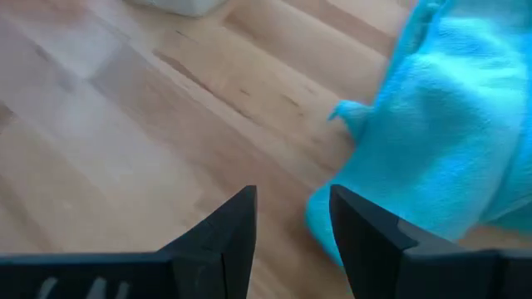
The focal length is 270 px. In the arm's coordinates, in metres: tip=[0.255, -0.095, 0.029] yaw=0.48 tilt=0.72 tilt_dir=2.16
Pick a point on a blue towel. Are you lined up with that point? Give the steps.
Blue towel: pixel (438, 165)
Going straight down, the gripper lands at: (296, 211)
Offset right in the picture ≈ 0.066 m
Offset up in the picture ≈ 0.015 m
Picture right, in the arm's axes = (cos(yaw), sin(yaw)) = (cos(0.48), sin(0.48)) = (0.887, 0.462)
Picture up, in the arm's axes = (-sin(yaw), cos(yaw)) = (-0.462, 0.887)
Move = offset right · picture right + offset up · picture up = 0.066 · (0.887, 0.462) + 0.015 · (-0.462, 0.887) = (0.052, 0.044) m
Target = tip + move = (0.255, -0.095) + (0.052, 0.044) = (0.307, -0.051) m
Length of the move = √(0.052² + 0.044²) = 0.068 m
Lined up (within 0.02 m)? 0.068 ≥ 0.02, so no
